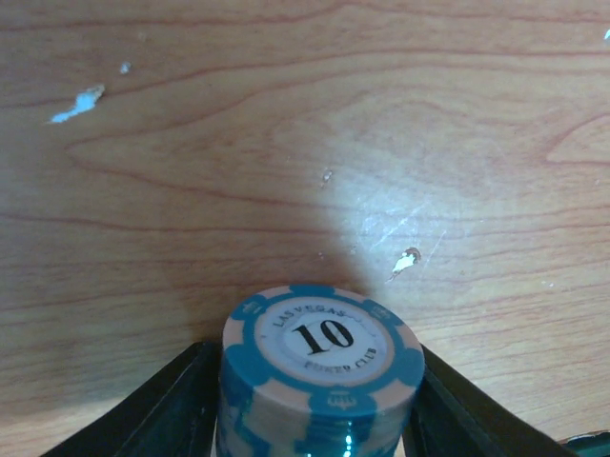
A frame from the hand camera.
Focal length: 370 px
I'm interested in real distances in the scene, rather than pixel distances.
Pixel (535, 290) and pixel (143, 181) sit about 11.7 cm from each other.
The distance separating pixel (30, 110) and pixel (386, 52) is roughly 6.8 cm.
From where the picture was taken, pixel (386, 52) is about 7.6 cm away.
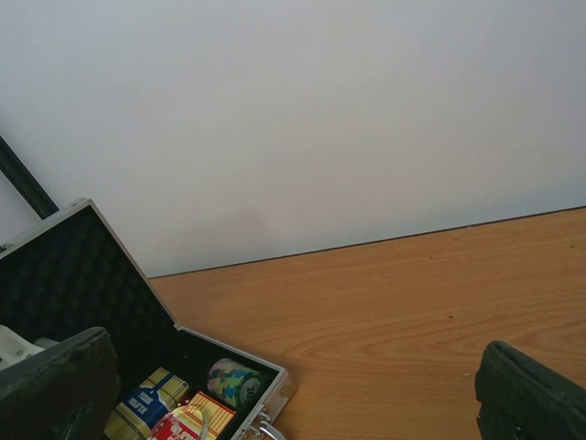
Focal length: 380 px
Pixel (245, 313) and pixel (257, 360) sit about 14.4 cm from each other.
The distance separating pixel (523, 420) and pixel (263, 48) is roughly 48.0 cm.
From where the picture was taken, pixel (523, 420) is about 7.7 cm away.
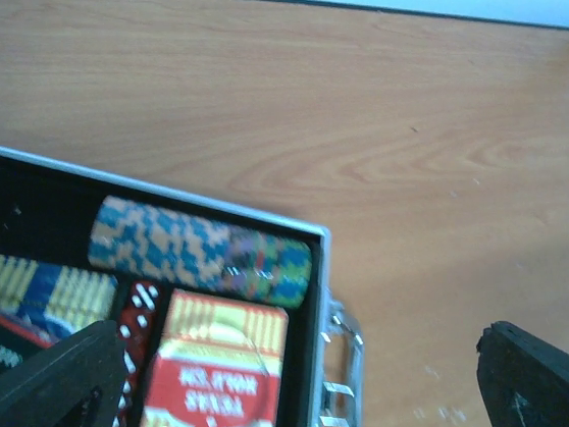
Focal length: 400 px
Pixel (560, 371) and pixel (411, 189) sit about 28.5 cm from each other.
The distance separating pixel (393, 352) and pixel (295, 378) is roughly 8.8 cm.
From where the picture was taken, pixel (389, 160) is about 34.6 cm away.
